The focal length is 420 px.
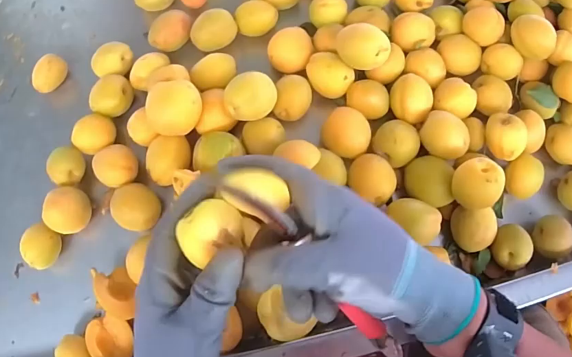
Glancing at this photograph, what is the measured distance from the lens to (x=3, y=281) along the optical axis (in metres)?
0.383

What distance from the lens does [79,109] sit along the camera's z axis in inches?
17.18

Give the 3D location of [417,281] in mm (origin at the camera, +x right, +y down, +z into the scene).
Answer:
(78, 60, 239)

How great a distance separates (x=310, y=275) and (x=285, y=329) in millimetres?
109

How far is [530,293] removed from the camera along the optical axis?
32.3 centimetres

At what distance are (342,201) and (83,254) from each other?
0.954 ft

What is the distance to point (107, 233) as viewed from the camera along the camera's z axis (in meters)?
0.410

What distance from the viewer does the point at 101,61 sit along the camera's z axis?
406 mm

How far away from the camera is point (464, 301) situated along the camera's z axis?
0.789 ft

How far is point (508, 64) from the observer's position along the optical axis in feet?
1.285

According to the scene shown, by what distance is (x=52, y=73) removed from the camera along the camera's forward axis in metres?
0.413

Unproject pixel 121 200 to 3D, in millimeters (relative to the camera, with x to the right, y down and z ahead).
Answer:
(-151, 16, 371)

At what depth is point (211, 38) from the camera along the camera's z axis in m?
0.418

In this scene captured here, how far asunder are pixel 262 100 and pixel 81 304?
26.5cm

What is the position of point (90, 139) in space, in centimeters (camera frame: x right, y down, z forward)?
(-19.3, -4.5, 38.8)

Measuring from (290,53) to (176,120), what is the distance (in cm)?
13.0
